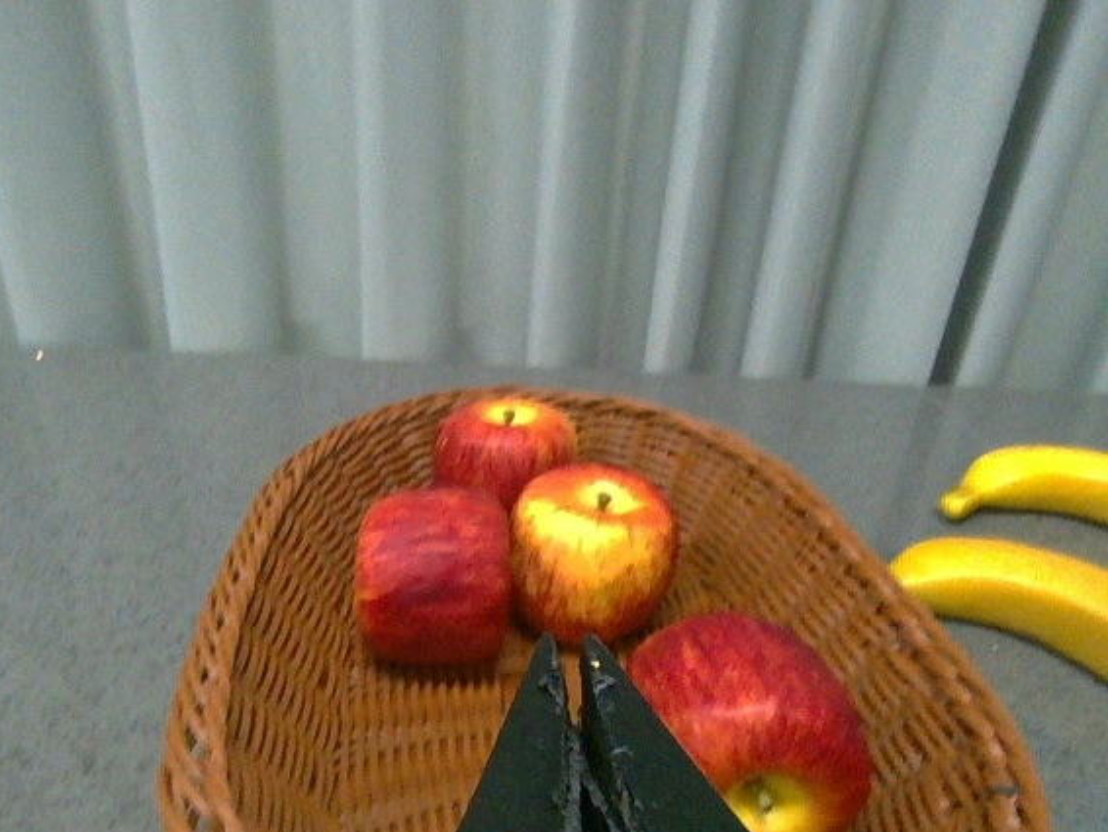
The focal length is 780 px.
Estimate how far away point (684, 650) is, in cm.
22.3
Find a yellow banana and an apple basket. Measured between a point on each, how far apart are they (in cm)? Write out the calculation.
Yellow banana: pixel (1032, 592), depth ≈ 35.1 cm
Apple basket: pixel (322, 768), depth ≈ 25.9 cm
Offset across the image ≈ 30.6 cm
Depth offset = 35.1 - 25.9 = 9.2 cm
Straight-line distance = sqrt(offset across the image^2 + depth offset^2) = sqrt(30.6^2 + 9.2^2) = 32.0 cm
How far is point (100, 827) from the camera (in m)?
0.258
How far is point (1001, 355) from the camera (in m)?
0.648
